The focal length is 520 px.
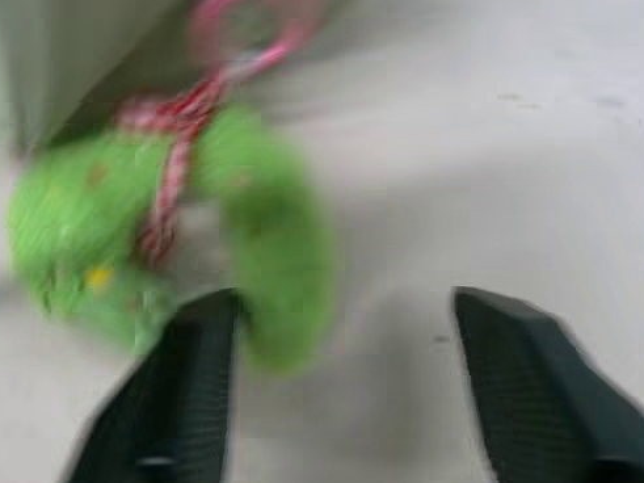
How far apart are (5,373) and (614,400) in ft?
0.35

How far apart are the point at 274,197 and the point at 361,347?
39 mm

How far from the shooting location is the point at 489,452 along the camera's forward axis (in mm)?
88

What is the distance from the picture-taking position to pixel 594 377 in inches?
2.80

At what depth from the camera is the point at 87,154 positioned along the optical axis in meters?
0.10

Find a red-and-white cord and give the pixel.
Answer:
(179, 131)

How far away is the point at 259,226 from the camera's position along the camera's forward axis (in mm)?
108

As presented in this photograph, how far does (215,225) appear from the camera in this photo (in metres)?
0.12

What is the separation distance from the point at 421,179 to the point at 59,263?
0.321 ft

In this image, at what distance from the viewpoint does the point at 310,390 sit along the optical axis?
110 millimetres

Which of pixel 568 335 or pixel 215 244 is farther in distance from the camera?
pixel 215 244

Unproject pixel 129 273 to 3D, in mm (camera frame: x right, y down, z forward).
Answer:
(-39, 7, 102)

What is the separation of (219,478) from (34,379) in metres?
0.05

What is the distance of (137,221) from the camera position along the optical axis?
10.4 cm

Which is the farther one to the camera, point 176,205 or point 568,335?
point 176,205

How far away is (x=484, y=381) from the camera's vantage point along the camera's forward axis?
9.0 cm

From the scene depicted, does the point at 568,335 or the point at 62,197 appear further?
the point at 62,197

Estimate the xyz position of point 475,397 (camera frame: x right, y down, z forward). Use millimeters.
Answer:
(28, 28, 94)
